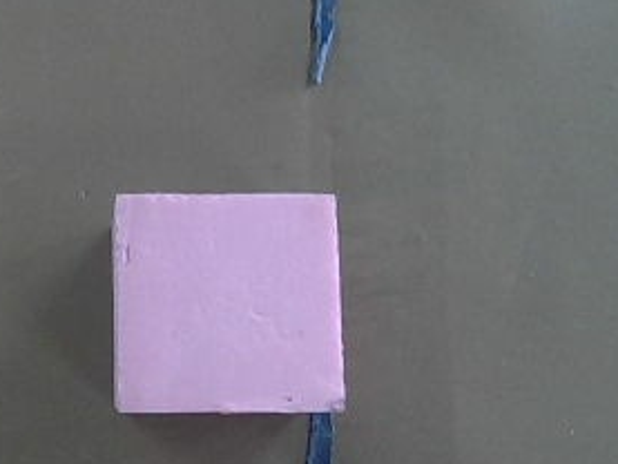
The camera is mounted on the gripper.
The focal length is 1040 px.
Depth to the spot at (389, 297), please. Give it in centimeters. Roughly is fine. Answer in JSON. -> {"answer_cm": 36}
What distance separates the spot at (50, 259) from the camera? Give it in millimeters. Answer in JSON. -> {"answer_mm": 338}
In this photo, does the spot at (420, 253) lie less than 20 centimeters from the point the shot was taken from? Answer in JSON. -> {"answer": false}
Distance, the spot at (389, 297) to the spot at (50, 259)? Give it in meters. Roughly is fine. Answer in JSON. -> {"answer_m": 0.12}
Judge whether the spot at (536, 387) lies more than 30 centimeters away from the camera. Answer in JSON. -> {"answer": true}
